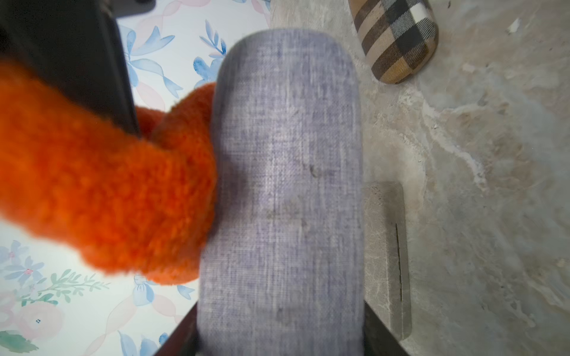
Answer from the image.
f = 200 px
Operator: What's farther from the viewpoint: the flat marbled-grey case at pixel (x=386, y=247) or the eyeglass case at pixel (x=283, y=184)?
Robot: the flat marbled-grey case
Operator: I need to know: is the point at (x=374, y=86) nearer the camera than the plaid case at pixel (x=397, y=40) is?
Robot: no
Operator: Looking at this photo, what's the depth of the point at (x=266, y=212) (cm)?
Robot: 6.2 centimetres
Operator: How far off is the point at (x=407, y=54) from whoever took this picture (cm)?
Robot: 19.0 centimetres
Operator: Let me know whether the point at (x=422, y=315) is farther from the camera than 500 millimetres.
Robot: no
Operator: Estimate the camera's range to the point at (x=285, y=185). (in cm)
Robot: 6.2 centimetres
